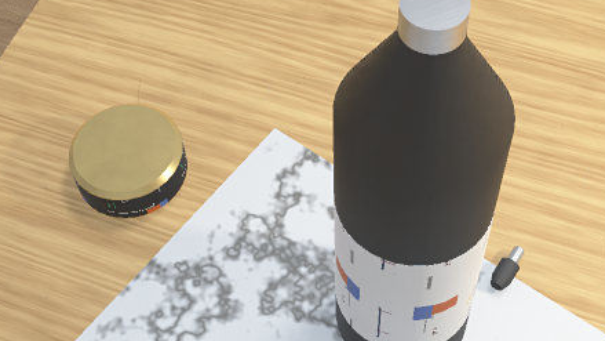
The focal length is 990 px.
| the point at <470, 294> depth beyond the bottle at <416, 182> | 13.8 cm |
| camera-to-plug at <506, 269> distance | 68.1 cm |
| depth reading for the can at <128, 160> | 71.3 cm |
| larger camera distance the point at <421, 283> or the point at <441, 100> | the point at <421, 283> |
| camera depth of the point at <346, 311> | 62.4 cm |
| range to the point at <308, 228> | 71.8 cm |
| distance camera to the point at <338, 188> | 51.9 cm |
